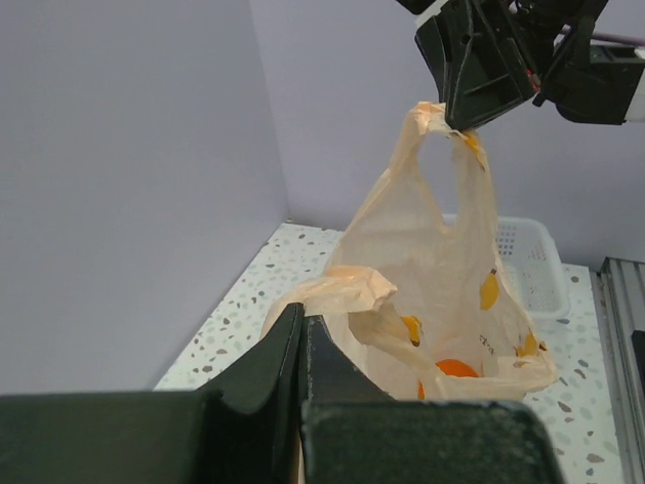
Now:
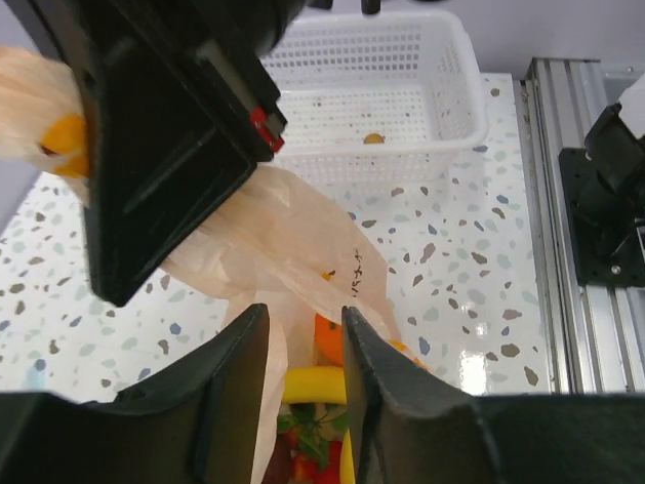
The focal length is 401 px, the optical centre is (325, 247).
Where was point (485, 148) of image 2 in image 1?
[567, 321]
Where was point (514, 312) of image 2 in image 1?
[597, 457]
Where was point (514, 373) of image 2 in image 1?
out of view
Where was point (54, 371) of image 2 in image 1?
hidden
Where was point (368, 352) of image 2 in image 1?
on the gripper
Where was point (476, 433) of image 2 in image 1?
on the gripper
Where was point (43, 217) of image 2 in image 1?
[228, 322]
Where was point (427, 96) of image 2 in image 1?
[518, 276]
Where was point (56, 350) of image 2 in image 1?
hidden
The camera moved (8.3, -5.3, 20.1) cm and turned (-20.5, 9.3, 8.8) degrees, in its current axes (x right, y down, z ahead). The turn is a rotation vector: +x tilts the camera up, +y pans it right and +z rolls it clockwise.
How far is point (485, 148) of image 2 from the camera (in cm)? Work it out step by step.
Same point in image 1: (567, 321)
Lens distortion: small
Without the rotation = (567, 321) rotated by (20.5, -9.3, -8.8) degrees = (485, 145)
Disparity in y = 145 - 148 = -3 px, too small to triangulate
Depth by eye ≈ 56.0 cm
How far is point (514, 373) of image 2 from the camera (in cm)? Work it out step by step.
Same point in image 1: out of view, so can't triangulate
Depth by eye ≈ 40.5 cm
